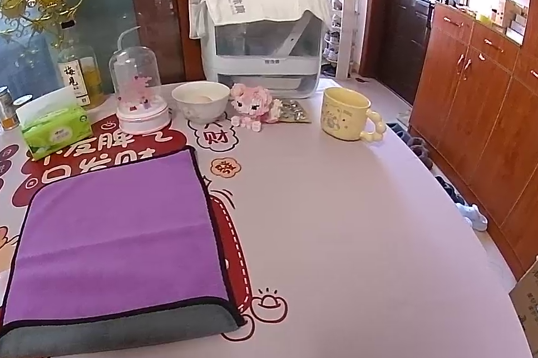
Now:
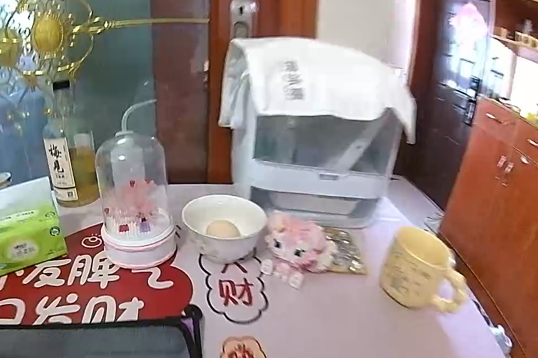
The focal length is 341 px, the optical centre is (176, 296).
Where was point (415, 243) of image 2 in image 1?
[340, 97]
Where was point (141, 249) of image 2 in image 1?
[147, 119]
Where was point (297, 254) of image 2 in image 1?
[254, 108]
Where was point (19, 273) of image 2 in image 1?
[59, 152]
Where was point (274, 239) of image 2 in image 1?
[237, 102]
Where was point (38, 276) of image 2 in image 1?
[74, 150]
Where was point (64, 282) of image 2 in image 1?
[95, 149]
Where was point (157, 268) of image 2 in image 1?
[159, 131]
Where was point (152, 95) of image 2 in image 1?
[135, 23]
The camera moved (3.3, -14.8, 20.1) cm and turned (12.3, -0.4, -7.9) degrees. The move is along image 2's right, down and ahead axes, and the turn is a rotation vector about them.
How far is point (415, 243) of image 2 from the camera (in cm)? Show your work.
Same point in image 1: (340, 97)
Lens distortion: too large to triangulate
Depth by eye ≈ 38.5 cm
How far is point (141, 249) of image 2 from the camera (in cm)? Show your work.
Same point in image 1: (147, 119)
Lens distortion: too large to triangulate
Depth by eye ≈ 44.1 cm
